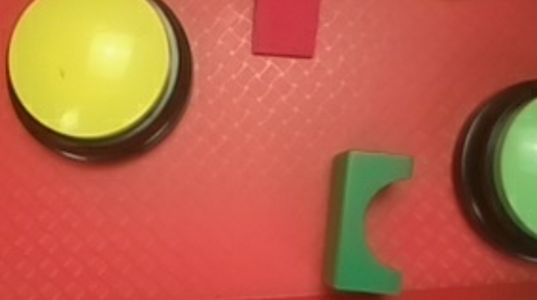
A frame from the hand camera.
The range from the camera to the yellow button is 10.2 in.
The real width of the yellow button is roughly 2.7 in.
